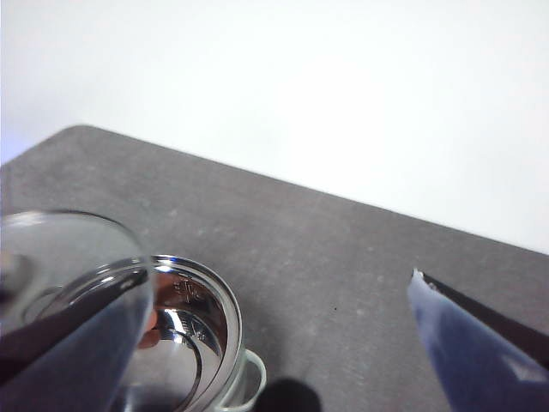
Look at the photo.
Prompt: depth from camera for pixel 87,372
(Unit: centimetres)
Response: Roughly 9.3 centimetres

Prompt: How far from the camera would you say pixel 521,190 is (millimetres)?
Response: Roughly 698 millimetres

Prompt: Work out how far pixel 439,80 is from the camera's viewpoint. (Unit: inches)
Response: Roughly 25.1 inches

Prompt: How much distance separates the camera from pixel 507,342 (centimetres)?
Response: Roughly 8.5 centimetres

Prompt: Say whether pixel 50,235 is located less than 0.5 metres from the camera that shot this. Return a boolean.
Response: False

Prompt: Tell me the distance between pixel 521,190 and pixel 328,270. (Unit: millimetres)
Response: Roughly 375 millimetres

